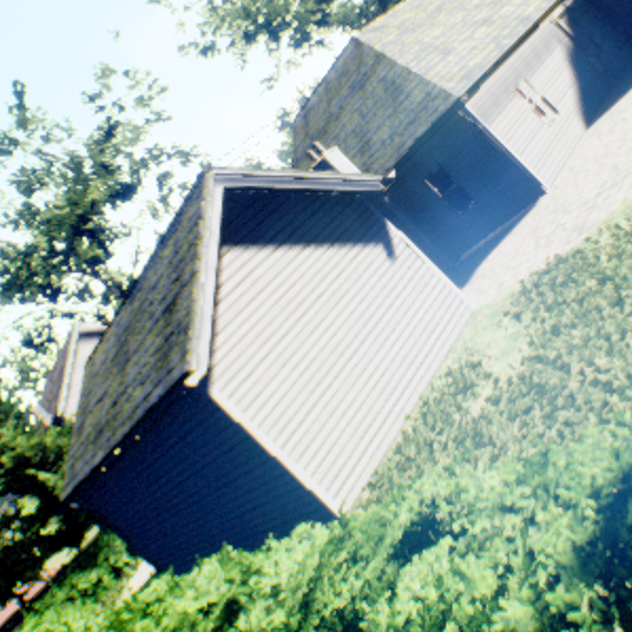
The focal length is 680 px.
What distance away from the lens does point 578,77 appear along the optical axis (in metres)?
19.8

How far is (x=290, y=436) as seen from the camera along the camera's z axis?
11881mm

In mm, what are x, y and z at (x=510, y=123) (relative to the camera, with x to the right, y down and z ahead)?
(5277, -5205, 17375)

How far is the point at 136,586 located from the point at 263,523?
12.2 m

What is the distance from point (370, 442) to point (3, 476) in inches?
1483

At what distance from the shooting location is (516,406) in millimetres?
8974

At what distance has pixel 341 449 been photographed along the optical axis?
12160mm

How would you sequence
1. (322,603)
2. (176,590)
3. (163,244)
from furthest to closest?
(163,244)
(176,590)
(322,603)

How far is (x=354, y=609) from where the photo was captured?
17.1 feet

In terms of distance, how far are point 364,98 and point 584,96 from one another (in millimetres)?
7263

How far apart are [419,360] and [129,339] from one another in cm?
646

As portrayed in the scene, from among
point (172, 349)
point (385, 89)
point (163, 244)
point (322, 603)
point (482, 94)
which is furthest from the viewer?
point (385, 89)

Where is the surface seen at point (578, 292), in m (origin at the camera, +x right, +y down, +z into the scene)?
(3.98, -0.33, 9.96)

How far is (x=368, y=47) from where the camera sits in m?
22.1

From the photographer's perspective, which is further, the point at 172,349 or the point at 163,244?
the point at 163,244

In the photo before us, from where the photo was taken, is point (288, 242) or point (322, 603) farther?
point (288, 242)

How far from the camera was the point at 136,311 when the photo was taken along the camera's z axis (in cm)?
1591

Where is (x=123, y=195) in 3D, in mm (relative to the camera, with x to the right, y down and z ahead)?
(-8347, -5511, 31295)

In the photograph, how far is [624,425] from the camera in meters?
3.05

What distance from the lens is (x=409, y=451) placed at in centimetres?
1140

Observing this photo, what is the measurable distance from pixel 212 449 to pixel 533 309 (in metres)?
6.10

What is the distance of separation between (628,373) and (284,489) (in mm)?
6866

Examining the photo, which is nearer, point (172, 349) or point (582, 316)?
point (582, 316)
